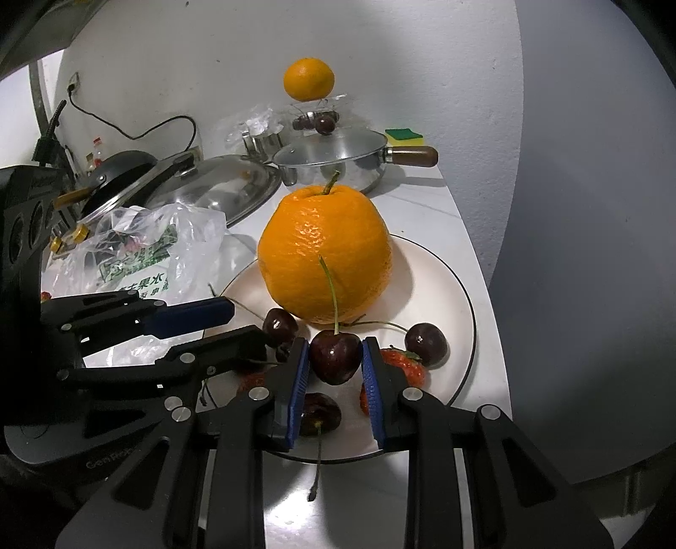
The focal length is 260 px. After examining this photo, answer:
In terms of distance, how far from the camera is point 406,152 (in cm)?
30.5

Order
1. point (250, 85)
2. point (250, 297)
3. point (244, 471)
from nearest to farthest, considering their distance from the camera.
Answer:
point (244, 471)
point (250, 297)
point (250, 85)

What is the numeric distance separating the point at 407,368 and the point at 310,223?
0.309 ft

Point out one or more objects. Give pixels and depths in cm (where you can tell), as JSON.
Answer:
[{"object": "round cream plate", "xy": [458, 296], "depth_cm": 16.2}, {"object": "printed clear plastic bag", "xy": [139, 254]}, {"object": "long stem", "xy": [335, 304], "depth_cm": 14.5}]

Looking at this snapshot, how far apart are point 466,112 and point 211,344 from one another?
0.655 m

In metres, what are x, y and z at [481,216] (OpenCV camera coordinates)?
(0.416, -0.172, 0.641)

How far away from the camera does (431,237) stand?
0.855ft

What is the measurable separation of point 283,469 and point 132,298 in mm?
142

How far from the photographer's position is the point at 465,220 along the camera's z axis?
662 mm

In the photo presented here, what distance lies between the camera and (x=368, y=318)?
0.191 m

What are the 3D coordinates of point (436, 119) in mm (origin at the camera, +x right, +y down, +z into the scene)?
(238, -369, 493)

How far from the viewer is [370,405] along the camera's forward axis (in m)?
0.087

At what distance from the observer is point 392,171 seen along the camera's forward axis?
397 mm

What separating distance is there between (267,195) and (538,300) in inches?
18.56

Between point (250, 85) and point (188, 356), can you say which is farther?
point (250, 85)

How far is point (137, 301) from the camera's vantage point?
0.127 metres

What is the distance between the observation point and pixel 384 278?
0.161 m

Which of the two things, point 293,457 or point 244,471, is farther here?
point 293,457
